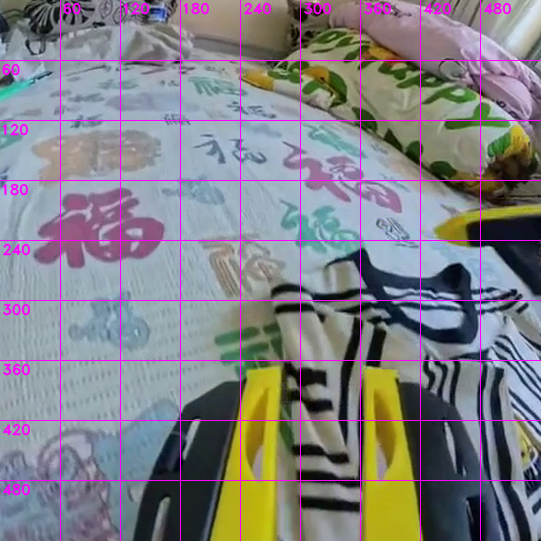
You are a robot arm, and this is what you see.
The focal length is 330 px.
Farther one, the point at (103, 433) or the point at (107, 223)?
point at (107, 223)
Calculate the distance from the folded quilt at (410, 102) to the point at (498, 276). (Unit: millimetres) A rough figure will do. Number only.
634
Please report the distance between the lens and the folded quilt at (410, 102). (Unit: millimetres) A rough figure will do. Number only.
890
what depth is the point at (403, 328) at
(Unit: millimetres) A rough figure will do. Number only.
304
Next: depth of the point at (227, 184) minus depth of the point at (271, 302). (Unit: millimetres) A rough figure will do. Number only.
144
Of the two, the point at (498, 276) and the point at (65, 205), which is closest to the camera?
point at (65, 205)
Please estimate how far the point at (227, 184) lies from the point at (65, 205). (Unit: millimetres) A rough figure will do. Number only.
199
